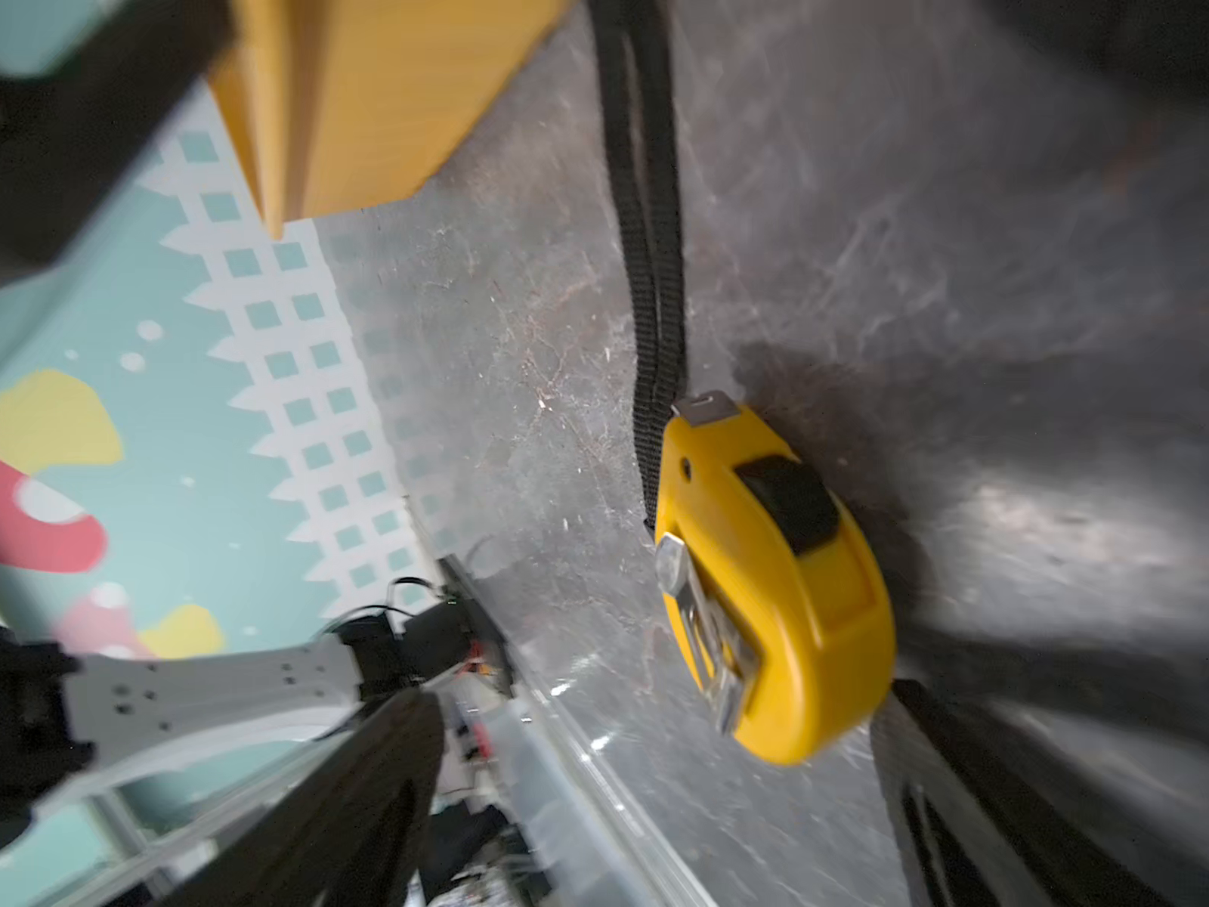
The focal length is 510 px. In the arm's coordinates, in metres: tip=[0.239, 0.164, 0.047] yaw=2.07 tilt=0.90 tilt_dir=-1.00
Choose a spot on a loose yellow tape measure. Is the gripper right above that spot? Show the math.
Loose yellow tape measure: at (790, 598)
Going straight down, the gripper lands at: (808, 610)
Gap right in the picture ≈ 0.017 m (as if seen from straight overhead; perspective puts the point's pixel left of the landing spot)
Gap up in the picture ≈ 0.039 m
Picture right, in the arm's axes = (cos(yaw), sin(yaw)) = (cos(2.07), sin(2.07)) = (-0.479, 0.878)
Picture up, in the arm's axes = (-sin(yaw), cos(yaw)) = (-0.878, -0.479)
Move = gap right · picture right + gap up · picture up = 0.017 · (-0.479, 0.878) + 0.039 · (-0.878, -0.479) = (-0.042, -0.004) m
Goal = tip + move = (0.239, 0.164) + (-0.042, -0.004) = (0.197, 0.160) m
Distance to move = √((-0.042)² + (-0.004)²) = 0.042 m
Lined up (within 0.02 m)? 0.042 ≥ 0.02, so no
